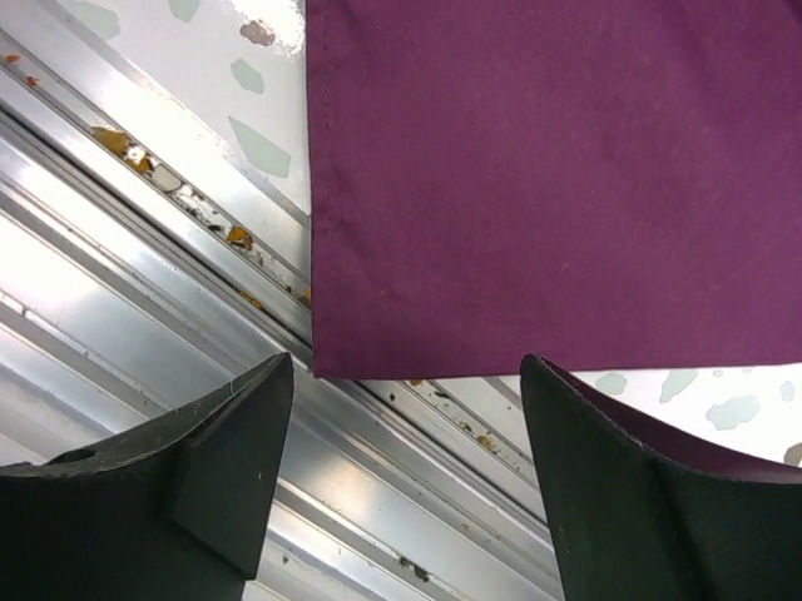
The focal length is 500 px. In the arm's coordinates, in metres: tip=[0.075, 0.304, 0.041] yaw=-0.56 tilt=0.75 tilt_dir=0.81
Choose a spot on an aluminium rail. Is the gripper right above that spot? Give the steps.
Aluminium rail: at (151, 251)
Going straight down, the gripper lands at: (392, 345)
Offset right in the image ~ -0.079 m
Offset up in the image ~ 0.034 m
Image right, in the arm's axes = (cos(yaw), sin(yaw)) = (cos(-0.56), sin(-0.56)) = (0.847, -0.531)
Image up, in the arm's axes = (-sin(yaw), cos(yaw)) = (0.531, 0.847)
Move = offset right * image right + offset up * image up = -0.079 * (0.847, -0.531) + 0.034 * (0.531, 0.847) = (-0.049, 0.071) m
Goal = tip + move = (0.075, 0.304) + (-0.049, 0.071) = (0.026, 0.375) m
Distance to move = sqrt((-0.049)**2 + 0.071**2) = 0.086 m
Lined up (within 0.02 m)? 0.086 >= 0.02, so no
